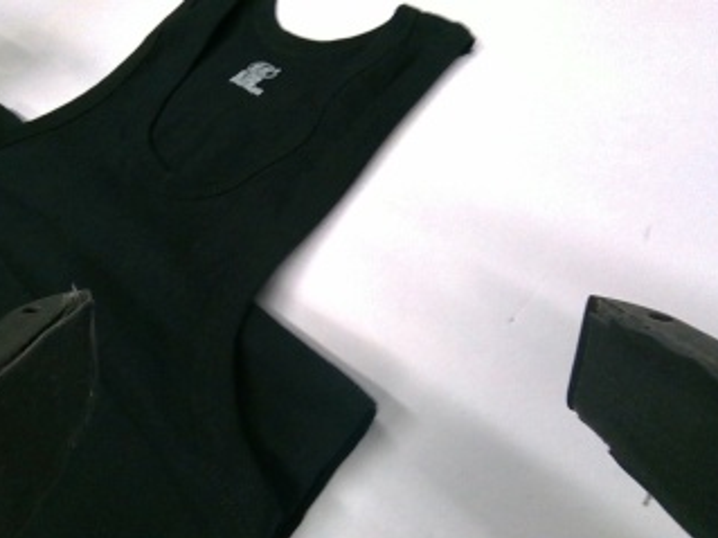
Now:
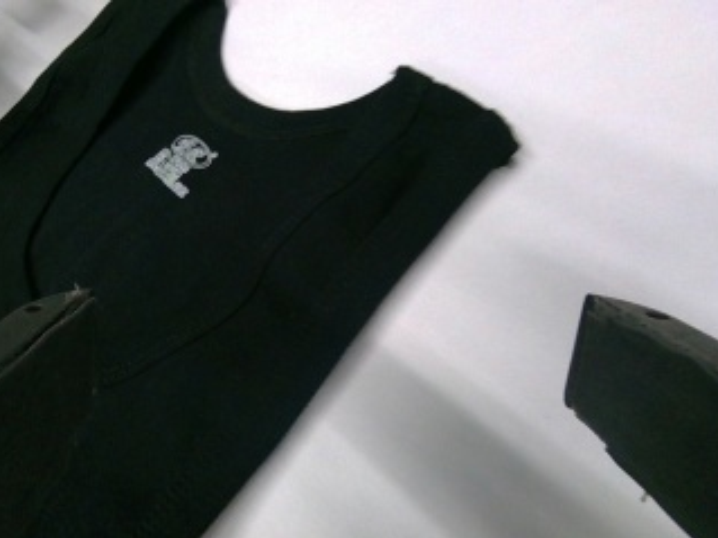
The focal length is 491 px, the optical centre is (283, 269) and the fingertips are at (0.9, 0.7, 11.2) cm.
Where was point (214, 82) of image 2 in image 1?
[274, 30]
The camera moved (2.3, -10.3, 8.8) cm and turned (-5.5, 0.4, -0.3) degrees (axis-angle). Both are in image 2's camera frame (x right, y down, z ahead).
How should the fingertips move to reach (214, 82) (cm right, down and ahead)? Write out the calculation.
Match in image 1: (274, 30)
Lens distortion: small
With the camera's turn undone = (274, 30) rotated by (5.5, -0.4, 0.3) degrees = (271, -31)
Parallax in y = -31 - 82 = -113 px
Pixels from centre = -31 - 269 = -300 px
Depth = (focal length * move down - pixels from centre * move ahead) / parallax = (491 * (-10.3) - (-300) * 8.8) / (-113) = (-5057.3 - (-2640)) / (-113) = -2417.3 / (-113) = 21.4 cm
Right of the camera = (x - centre x) * depth / focal length = (214 - 283) * 21.4 / 491 = -3.0 cm
Down from the camera = (y - centre y) * depth / focal length = (82 - 269) * 21.4 / 491 = -8.2 cm
From the fingertips = (right, down, depth) - fingertips = (-3.0, -8.2, 21.4) - (0.9, 0.7, 11.2) = (-3.9, -8.9, 10.2) cm
If I closed now, would that point be between the fingertips? no
